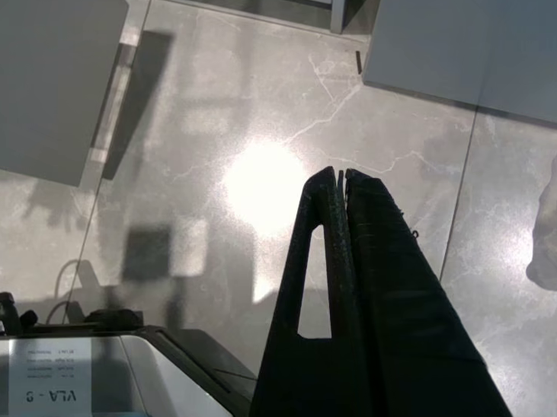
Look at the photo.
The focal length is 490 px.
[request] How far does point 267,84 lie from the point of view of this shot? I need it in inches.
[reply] I'd estimate 33 in.
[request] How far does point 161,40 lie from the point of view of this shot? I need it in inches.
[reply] I'd estimate 34 in.
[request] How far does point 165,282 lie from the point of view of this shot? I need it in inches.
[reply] I'd estimate 33 in.
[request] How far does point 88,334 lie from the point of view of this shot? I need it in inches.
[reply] I'd estimate 23 in.
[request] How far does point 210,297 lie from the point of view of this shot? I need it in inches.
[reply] I'd estimate 32 in.
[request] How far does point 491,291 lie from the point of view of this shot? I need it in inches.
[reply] I'd estimate 30 in.
